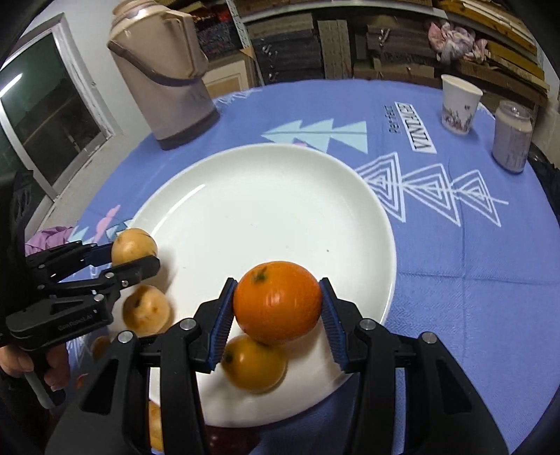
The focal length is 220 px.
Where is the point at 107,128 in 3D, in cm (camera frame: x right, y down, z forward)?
(-111.2, -66.4, 95.9)

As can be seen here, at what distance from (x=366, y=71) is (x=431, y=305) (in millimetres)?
1254

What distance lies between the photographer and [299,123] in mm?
316

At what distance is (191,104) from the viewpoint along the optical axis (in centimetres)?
34.9

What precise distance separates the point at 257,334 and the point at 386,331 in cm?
5.9

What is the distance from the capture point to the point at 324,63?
93.7 centimetres

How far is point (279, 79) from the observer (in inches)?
43.35

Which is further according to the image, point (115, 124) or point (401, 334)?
point (115, 124)

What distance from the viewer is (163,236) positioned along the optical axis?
21.8 centimetres

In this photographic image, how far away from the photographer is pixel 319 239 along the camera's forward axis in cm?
17.2

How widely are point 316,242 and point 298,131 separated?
0.206m

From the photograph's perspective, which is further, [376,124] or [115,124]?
[115,124]

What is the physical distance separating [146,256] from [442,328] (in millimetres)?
238

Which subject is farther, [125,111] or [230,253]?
[125,111]

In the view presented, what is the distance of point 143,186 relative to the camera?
331mm

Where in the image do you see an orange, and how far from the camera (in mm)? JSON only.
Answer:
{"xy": [278, 303], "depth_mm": 92}

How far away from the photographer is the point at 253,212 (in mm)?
208

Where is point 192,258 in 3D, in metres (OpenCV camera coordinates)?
(-0.081, 0.027, 0.195)
